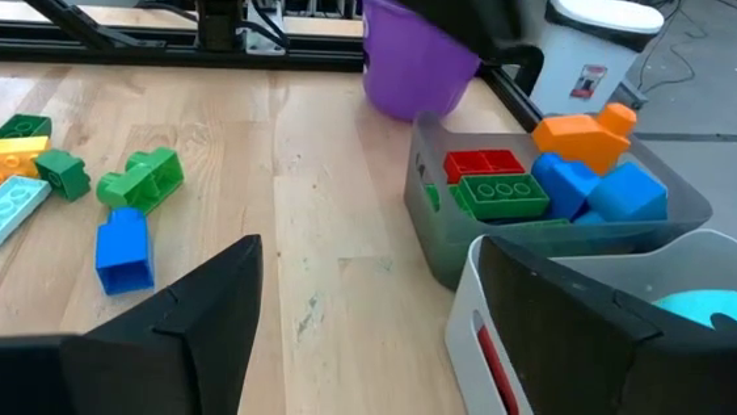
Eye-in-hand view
[request] Distance from the jaw tips to the green brick at pixel (502, 197) along the approach axis? Tell me briefly.
[reply] 8.3 inches in the pointing direction.
[request] How far is it, along the gripper's heading, from the fingertips to the blue brick at pixel (123, 242)? Tell me briefly.
[reply] Approximately 6.0 inches.
[request] The blue brick at pixel (123, 242) on the left side of the tool? (Y/N)
[reply] Y
[request] The gripper must shift which way to line up with the green brick at pixel (502, 197), left or right? Answer in a sentence.
[reply] For the green brick at pixel (502, 197), it's right.
